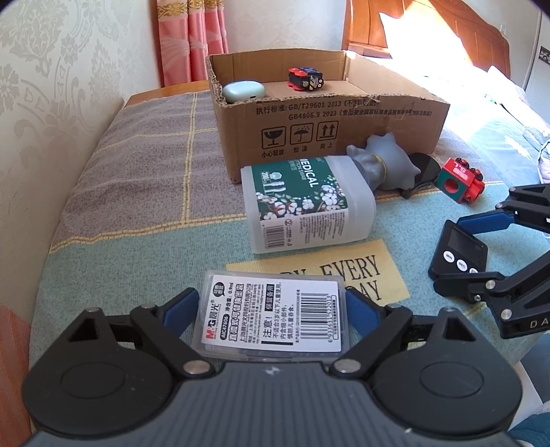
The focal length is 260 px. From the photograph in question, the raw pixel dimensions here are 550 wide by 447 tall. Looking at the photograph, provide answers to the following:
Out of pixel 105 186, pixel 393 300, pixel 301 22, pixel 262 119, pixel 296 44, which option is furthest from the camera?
pixel 296 44

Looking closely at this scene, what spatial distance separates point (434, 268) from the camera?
0.162m

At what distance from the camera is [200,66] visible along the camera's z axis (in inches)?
29.30

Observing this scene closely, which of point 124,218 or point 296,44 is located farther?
point 296,44

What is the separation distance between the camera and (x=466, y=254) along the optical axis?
167 millimetres

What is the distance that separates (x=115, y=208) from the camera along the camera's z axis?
20.5 centimetres

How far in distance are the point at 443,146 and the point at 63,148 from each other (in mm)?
497

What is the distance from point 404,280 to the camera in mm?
167

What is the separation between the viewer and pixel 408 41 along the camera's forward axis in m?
0.990

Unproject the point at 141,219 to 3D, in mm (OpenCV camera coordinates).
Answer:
(-112, -10, 201)

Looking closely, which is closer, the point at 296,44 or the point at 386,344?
the point at 386,344

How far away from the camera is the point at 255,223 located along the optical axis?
0.152m

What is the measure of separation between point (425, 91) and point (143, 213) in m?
0.346

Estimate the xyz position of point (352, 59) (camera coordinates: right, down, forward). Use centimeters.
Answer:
(14.4, -30.6, 36.5)

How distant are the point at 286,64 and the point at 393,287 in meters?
0.384

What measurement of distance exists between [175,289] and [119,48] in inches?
20.10

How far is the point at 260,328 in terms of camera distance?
5.17 inches

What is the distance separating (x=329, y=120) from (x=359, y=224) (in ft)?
0.317

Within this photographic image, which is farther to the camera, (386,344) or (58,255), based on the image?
(58,255)

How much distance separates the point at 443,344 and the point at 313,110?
0.604 feet

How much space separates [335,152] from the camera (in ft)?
0.752

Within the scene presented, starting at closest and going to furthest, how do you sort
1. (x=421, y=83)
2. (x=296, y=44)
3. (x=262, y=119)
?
(x=262, y=119) → (x=421, y=83) → (x=296, y=44)

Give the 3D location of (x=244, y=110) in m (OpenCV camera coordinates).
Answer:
(-0.020, -0.088, 0.173)
